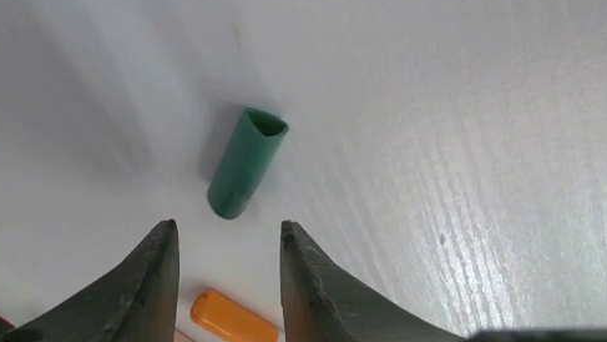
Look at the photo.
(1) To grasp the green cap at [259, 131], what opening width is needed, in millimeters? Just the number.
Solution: 12
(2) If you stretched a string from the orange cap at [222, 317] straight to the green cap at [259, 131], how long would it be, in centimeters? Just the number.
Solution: 7.3
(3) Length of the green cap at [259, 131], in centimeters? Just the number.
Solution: 3.3
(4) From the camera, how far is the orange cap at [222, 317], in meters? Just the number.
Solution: 0.181
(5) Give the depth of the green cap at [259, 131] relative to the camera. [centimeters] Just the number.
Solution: 14.2
